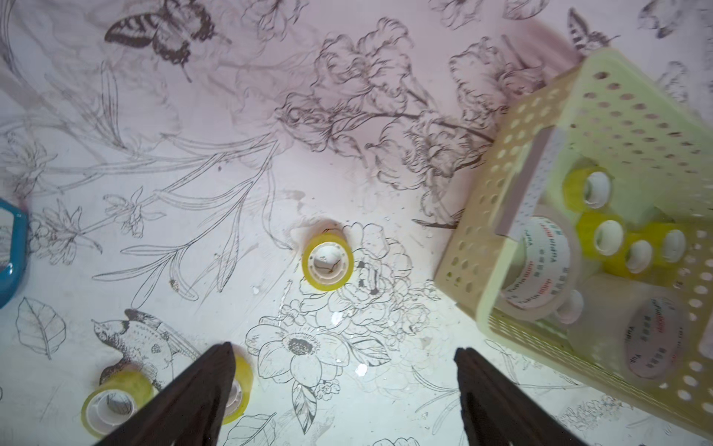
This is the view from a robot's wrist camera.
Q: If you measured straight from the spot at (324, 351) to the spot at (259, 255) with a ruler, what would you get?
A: Straight-line distance, the spot at (324, 351) to the spot at (259, 255): 0.108 meters.
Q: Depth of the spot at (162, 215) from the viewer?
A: Looking through the camera, the spot at (162, 215) is about 0.213 meters away.
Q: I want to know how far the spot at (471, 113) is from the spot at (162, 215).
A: The spot at (471, 113) and the spot at (162, 215) are 0.304 meters apart.
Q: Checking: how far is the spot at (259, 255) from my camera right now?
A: From where the picture was taken, the spot at (259, 255) is about 0.228 meters away.
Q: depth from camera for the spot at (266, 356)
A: The depth at the spot at (266, 356) is 0.235 meters.
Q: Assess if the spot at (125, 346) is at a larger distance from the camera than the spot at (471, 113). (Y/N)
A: N
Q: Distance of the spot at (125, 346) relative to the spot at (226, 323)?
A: The 3D distance between the spot at (226, 323) and the spot at (125, 346) comes to 0.083 meters.
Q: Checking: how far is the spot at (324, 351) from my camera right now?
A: From the look of it, the spot at (324, 351) is 0.244 meters from the camera.
